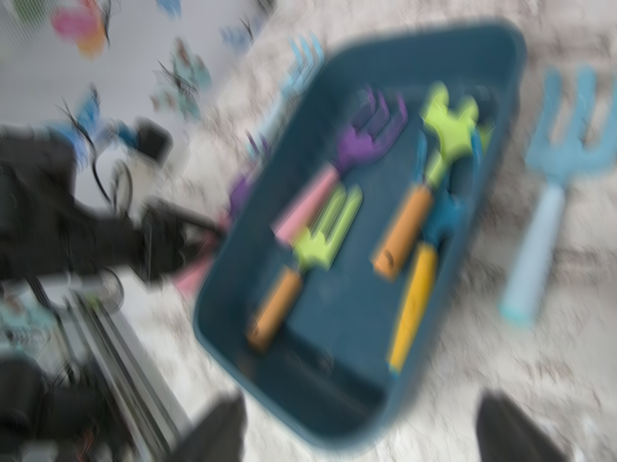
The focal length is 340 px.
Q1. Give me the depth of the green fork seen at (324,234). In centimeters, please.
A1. 37.4

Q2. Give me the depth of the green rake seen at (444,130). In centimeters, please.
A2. 30.0

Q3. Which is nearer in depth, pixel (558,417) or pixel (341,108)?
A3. pixel (558,417)

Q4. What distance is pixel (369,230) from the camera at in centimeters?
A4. 34.8

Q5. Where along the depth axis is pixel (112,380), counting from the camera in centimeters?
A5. 53.2

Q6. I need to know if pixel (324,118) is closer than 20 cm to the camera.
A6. No

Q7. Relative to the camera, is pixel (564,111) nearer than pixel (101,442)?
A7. Yes

